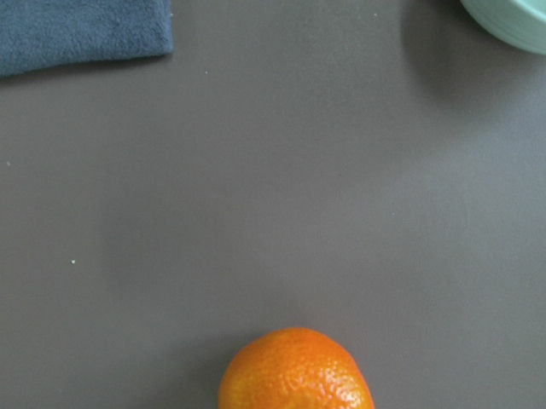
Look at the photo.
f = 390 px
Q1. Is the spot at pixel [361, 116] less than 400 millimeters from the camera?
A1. yes

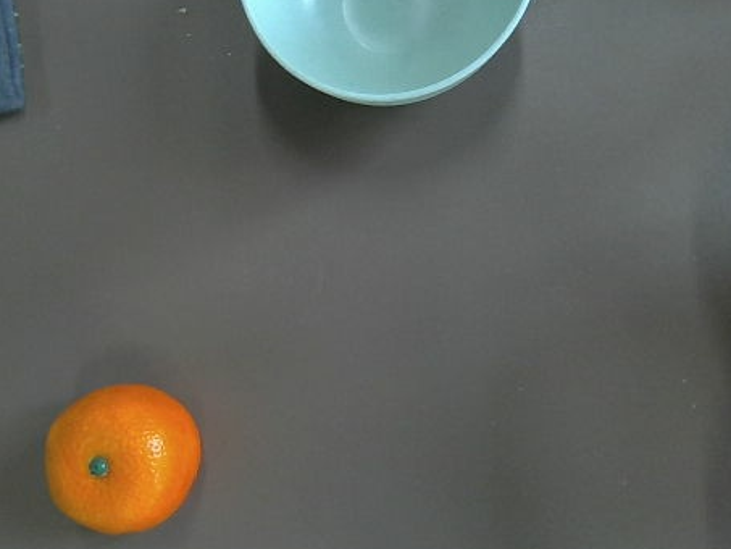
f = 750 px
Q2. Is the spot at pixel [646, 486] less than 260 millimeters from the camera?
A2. no

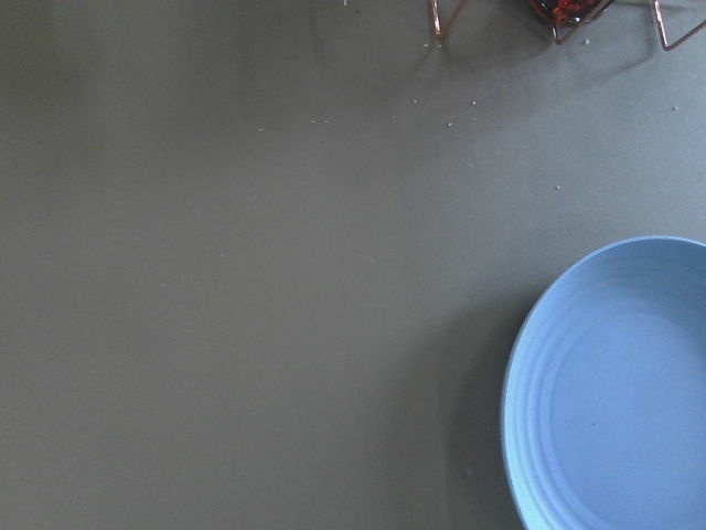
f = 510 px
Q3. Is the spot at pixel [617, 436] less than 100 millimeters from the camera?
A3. no

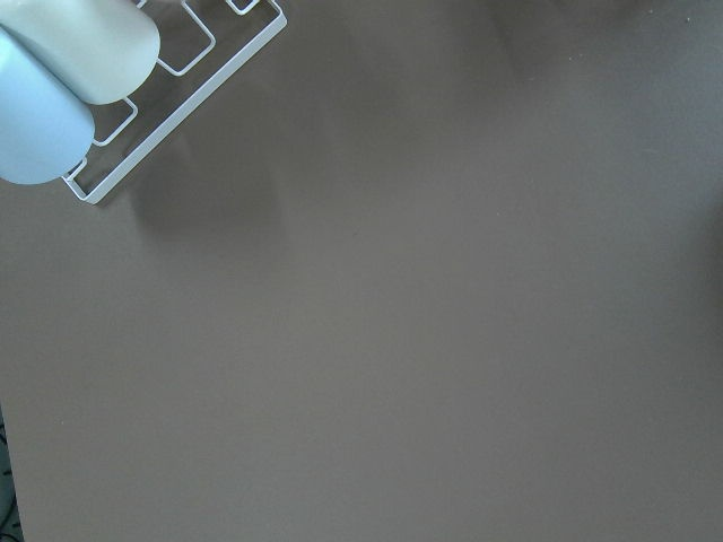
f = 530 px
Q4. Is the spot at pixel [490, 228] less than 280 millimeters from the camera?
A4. no

